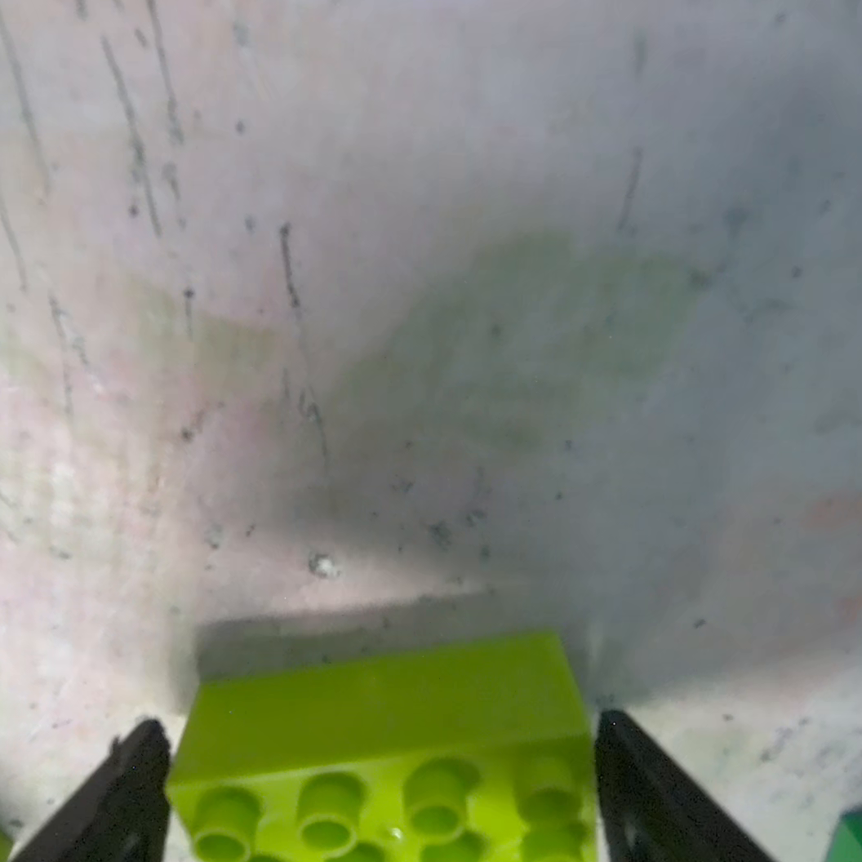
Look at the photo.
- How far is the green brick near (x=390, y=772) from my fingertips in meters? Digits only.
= 0.012
